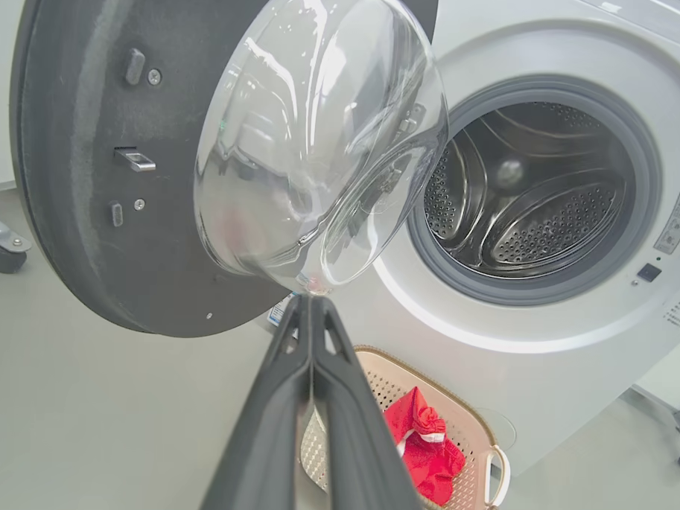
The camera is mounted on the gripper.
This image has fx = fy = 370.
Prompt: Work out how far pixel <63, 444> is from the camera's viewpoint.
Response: approximately 43.4 cm

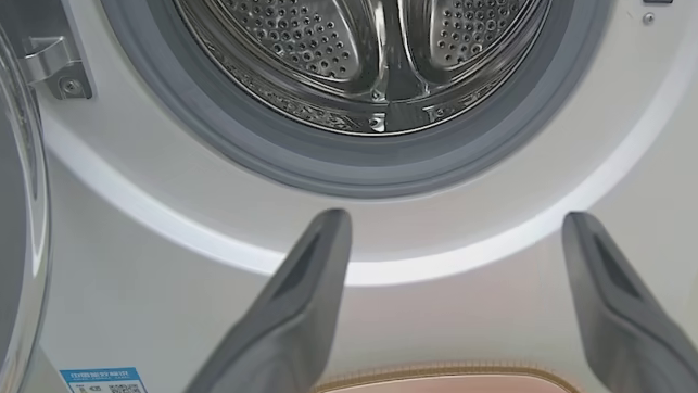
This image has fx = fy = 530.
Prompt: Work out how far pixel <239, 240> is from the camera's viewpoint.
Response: approximately 45.0 cm

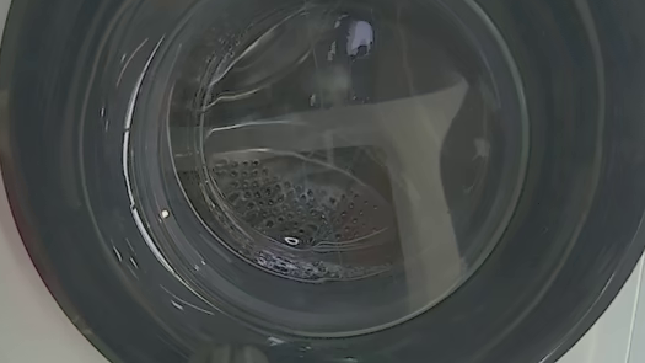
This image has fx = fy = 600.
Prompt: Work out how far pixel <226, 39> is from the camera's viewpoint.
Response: approximately 47.2 cm

